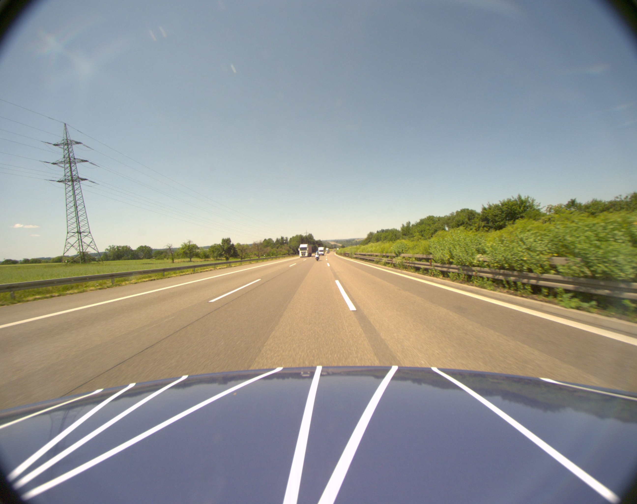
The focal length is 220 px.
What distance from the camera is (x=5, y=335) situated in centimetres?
513

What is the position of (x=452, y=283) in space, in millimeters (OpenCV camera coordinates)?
(5487, 1197, 9219)

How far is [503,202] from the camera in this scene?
1595 inches

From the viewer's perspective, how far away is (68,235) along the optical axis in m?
62.6

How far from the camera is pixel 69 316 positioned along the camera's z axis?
6.65m

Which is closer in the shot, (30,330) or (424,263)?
(30,330)

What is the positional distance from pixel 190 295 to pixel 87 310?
303cm

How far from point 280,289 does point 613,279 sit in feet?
30.8

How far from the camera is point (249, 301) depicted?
306 inches

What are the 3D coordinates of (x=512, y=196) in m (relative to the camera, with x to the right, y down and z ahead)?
(33.28, -10.07, 38.56)

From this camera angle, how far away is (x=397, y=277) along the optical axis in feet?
43.6

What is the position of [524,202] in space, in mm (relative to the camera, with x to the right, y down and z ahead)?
(33734, -8576, 36927)

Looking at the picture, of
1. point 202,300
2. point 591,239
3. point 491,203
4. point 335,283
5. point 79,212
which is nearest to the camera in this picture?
point 591,239

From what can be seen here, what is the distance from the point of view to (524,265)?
20.2 ft

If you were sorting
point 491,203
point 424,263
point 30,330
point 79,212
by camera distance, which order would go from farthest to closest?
point 79,212 → point 491,203 → point 424,263 → point 30,330

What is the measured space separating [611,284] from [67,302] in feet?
53.4

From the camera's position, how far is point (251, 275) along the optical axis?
16698mm

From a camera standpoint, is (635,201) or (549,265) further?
(635,201)

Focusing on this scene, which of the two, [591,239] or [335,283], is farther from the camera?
[335,283]

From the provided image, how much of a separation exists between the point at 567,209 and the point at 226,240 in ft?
246

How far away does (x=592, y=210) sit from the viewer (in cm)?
2662

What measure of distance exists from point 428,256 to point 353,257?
1158 inches

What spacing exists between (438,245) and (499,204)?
38.4 metres
